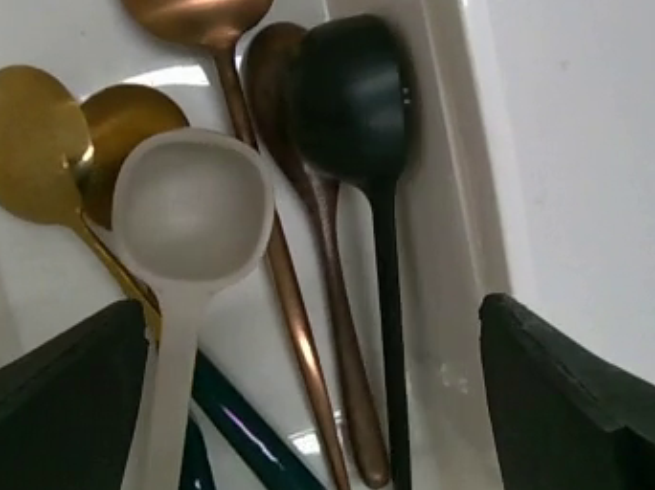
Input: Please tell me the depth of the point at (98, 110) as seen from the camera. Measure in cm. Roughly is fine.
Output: 22 centimeters
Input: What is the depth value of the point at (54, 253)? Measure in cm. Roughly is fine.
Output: 24 centimeters
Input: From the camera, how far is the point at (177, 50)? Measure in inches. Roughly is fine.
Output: 9 inches
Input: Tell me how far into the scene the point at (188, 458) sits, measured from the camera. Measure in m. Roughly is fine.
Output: 0.25 meters
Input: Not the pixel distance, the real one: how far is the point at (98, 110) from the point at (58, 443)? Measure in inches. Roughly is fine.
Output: 5 inches
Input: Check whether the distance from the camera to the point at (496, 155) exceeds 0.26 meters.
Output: No
